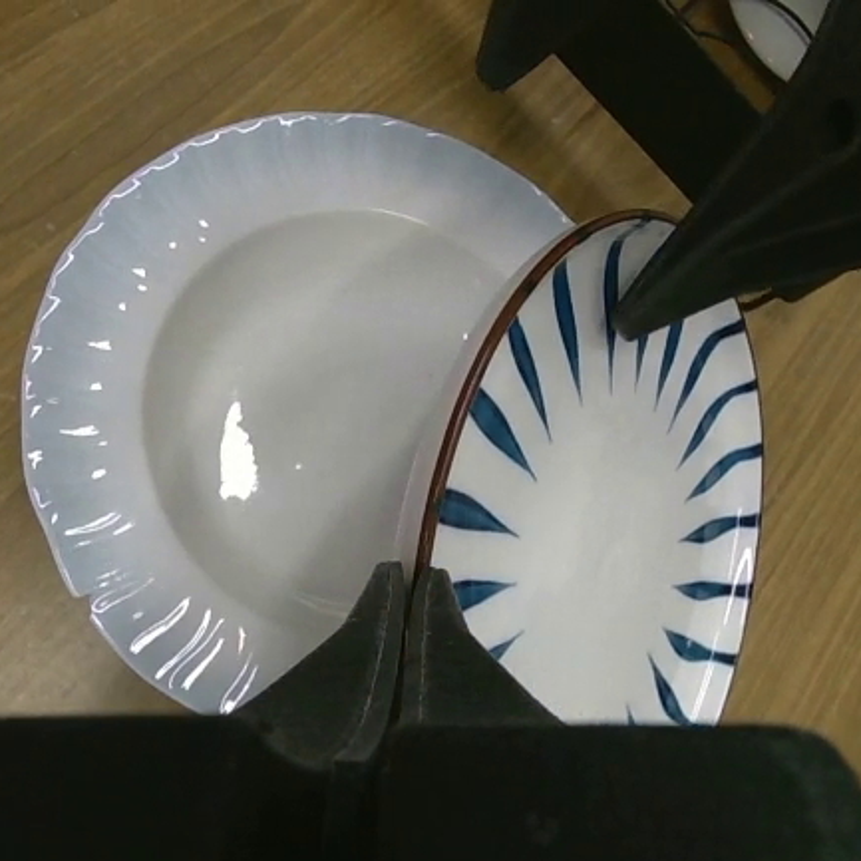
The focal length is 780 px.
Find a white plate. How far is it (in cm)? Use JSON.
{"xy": [259, 313], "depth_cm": 25.5}
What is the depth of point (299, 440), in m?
0.259
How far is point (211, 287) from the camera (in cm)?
24.4
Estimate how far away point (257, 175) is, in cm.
24.7
